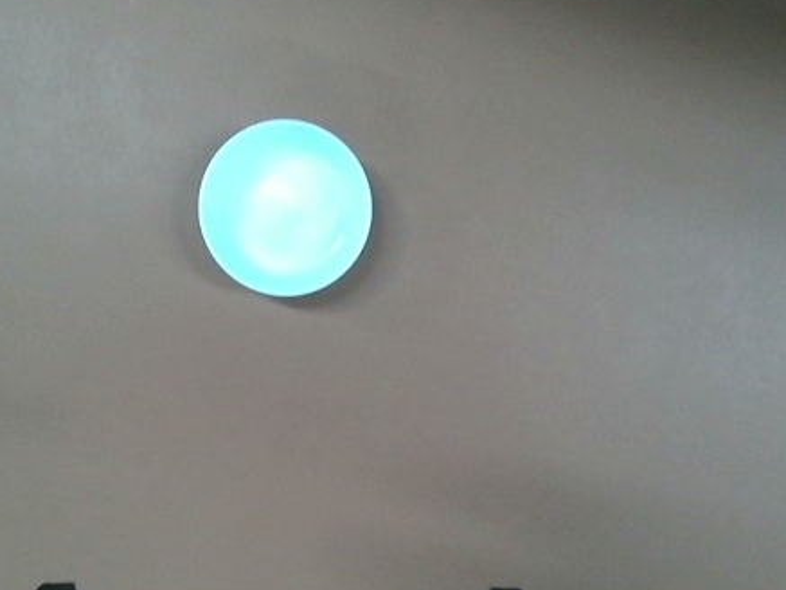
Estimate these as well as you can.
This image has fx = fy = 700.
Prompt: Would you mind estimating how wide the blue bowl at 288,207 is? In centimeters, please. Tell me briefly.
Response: Edge to edge, the blue bowl at 288,207 spans 12.5 cm.

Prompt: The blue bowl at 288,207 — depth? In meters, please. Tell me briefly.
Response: The depth of the blue bowl at 288,207 is 0.519 m.

